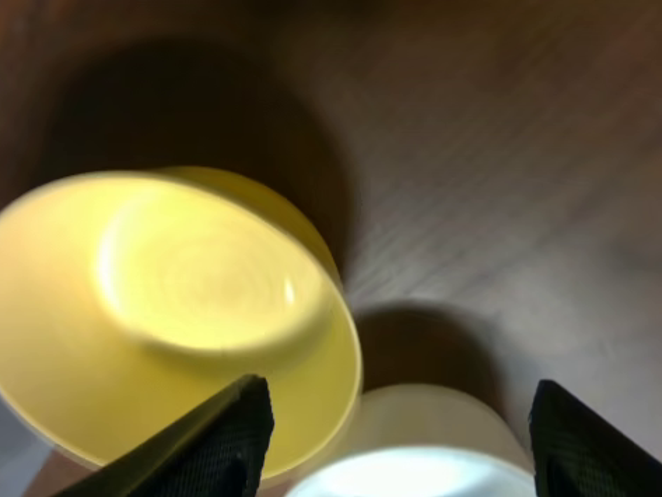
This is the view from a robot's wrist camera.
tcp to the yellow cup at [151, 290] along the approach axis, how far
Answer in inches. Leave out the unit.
3.2
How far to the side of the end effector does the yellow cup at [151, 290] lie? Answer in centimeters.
9.6 left
